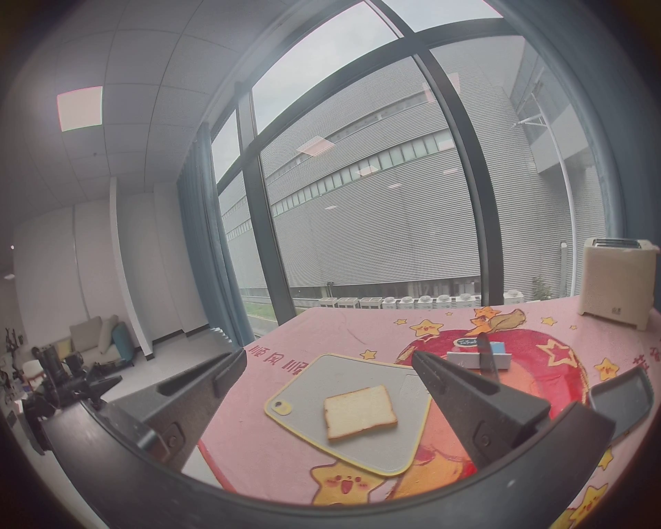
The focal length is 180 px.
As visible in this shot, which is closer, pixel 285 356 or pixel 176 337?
pixel 285 356

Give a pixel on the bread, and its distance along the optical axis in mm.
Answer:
(359,412), 207 mm

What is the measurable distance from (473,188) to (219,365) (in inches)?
35.04

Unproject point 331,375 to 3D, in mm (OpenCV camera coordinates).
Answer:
(3, 216, 312)

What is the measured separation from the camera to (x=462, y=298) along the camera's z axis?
74.9 centimetres

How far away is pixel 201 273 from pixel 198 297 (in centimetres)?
86.0

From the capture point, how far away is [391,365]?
0.30 metres

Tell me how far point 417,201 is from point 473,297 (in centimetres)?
54.0

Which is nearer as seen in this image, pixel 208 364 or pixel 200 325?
pixel 208 364

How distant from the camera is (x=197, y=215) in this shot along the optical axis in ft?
6.16

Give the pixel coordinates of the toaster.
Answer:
(616,279)

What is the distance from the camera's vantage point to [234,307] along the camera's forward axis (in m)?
1.73

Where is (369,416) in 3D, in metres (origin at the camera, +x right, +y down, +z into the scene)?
(0.054, 0.209, 0.196)

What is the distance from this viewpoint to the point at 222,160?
1.65 metres

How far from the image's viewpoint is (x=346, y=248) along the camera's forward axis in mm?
1090

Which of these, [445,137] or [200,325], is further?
[200,325]

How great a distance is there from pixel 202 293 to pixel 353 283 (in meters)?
2.60

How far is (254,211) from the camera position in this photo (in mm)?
1346

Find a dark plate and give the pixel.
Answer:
[622, 393]

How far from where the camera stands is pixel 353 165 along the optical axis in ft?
3.03
